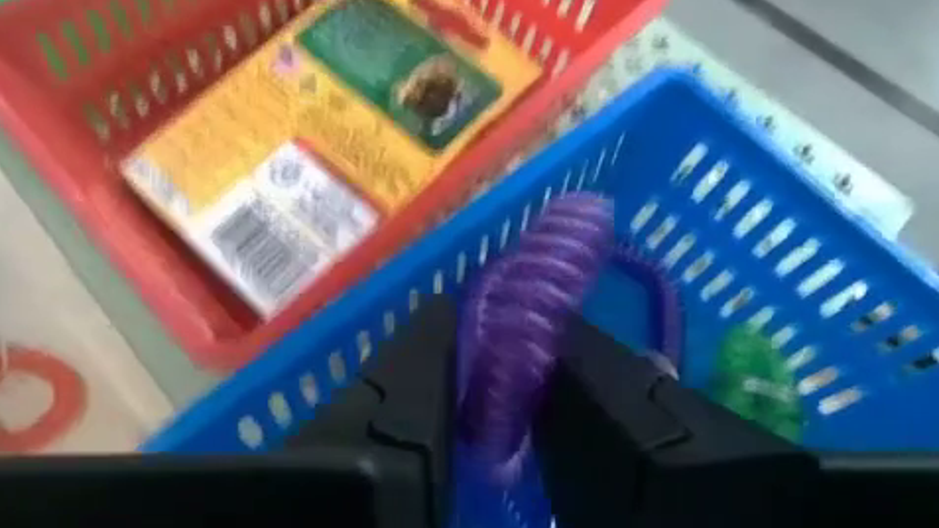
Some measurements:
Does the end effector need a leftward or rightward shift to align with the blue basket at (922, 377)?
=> Right
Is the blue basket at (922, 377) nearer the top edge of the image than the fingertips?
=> Nope
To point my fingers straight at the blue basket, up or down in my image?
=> Down
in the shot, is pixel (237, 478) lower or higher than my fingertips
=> Lower
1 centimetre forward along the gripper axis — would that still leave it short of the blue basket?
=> Yep
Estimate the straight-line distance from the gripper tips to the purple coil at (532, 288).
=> About 1.2 centimetres
